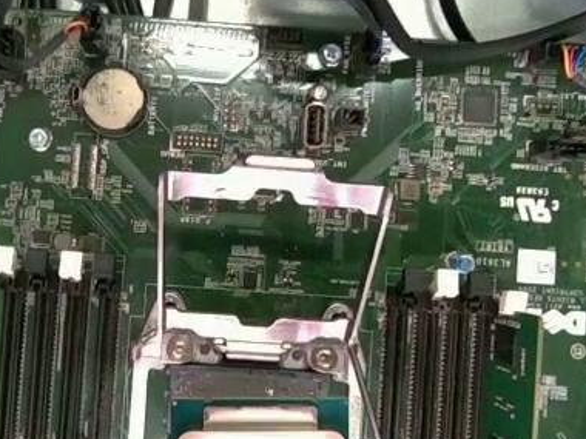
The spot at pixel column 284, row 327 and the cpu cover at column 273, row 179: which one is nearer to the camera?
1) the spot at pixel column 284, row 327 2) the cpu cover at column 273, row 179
2)
